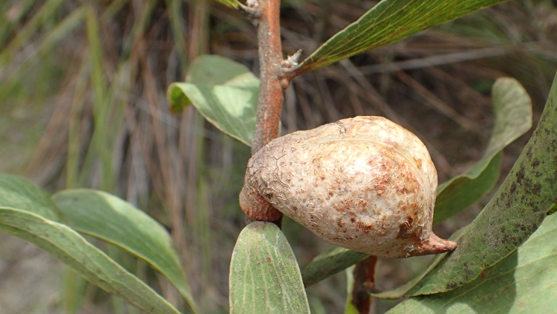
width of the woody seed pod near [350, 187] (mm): 19
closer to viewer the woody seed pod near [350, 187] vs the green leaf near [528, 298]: woody seed pod
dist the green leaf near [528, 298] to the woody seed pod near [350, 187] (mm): 41
